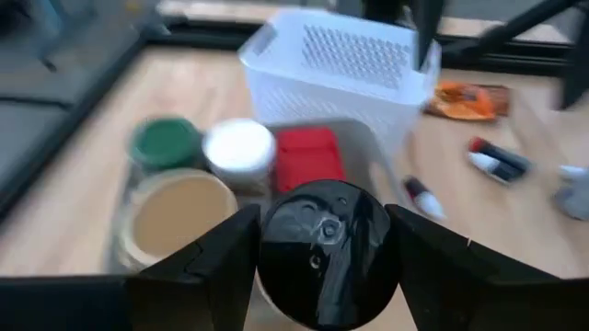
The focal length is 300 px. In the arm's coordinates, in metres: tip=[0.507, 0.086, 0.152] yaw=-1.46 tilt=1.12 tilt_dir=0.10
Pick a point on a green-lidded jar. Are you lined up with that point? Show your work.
Green-lidded jar: at (165, 145)
Spot straight below the gripper: (324, 220)
Offset right in the picture: about -0.095 m
Offset up in the picture: about 0.080 m
Picture right, in the arm's axes = (cos(yaw), sin(yaw)) = (cos(-1.46), sin(-1.46)) = (0.111, -0.994)
Picture up, in the arm's axes = (-sin(yaw), cos(yaw)) = (0.994, 0.111)
Move = offset right * picture right + offset up * picture up = -0.095 * (0.111, -0.994) + 0.080 * (0.994, 0.111) = (0.069, 0.103) m
Goal = tip + move = (0.507, 0.086) + (0.069, 0.103) = (0.576, 0.189) m
Distance to move = sqrt(0.069^2 + 0.103^2) = 0.124 m
Lined up (within 0.02 m)? 0.124 >= 0.02, so no
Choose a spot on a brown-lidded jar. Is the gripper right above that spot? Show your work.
Brown-lidded jar: at (179, 216)
Spot straight below the gripper: (324, 220)
Offset right in the picture: about -0.071 m
Offset up in the picture: about 0.028 m
Picture right, in the arm's axes = (cos(yaw), sin(yaw)) = (cos(-1.46), sin(-1.46)) = (0.111, -0.994)
Picture up, in the arm's axes = (-sin(yaw), cos(yaw)) = (0.994, 0.111)
Move = offset right * picture right + offset up * picture up = -0.071 * (0.111, -0.994) + 0.028 * (0.994, 0.111) = (0.020, 0.074) m
Goal = tip + move = (0.507, 0.086) + (0.020, 0.074) = (0.527, 0.160) m
Distance to move = sqrt(0.020^2 + 0.074^2) = 0.077 m
Lined up (within 0.02 m)? 0.077 >= 0.02, so no
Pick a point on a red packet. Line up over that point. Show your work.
Red packet: at (308, 158)
Spot straight below the gripper: (324, 220)
Offset right in the picture: about -0.002 m
Offset up in the picture: about 0.095 m
Picture right, in the arm's axes = (cos(yaw), sin(yaw)) = (cos(-1.46), sin(-1.46)) = (0.111, -0.994)
Picture up, in the arm's axes = (-sin(yaw), cos(yaw)) = (0.994, 0.111)
Move = offset right * picture right + offset up * picture up = -0.002 * (0.111, -0.994) + 0.095 * (0.994, 0.111) = (0.094, 0.013) m
Goal = tip + move = (0.507, 0.086) + (0.094, 0.013) = (0.601, 0.099) m
Distance to move = sqrt(0.094^2 + 0.013^2) = 0.095 m
Lined up already (within 0.02 m)? 0.095 >= 0.02, so no
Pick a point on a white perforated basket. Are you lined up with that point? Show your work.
White perforated basket: at (345, 60)
Spot straight below the gripper: (324, 220)
Offset right in the picture: about 0.057 m
Offset up in the picture: about 0.329 m
Picture right, in the arm's axes = (cos(yaw), sin(yaw)) = (cos(-1.46), sin(-1.46)) = (0.111, -0.994)
Picture up, in the arm's axes = (-sin(yaw), cos(yaw)) = (0.994, 0.111)
Move = offset right * picture right + offset up * picture up = 0.057 * (0.111, -0.994) + 0.329 * (0.994, 0.111) = (0.333, -0.020) m
Goal = tip + move = (0.507, 0.086) + (0.333, -0.020) = (0.840, 0.066) m
Distance to move = sqrt(0.333^2 + (-0.020)^2) = 0.334 m
Lined up (within 0.02 m)? 0.334 >= 0.02, so no
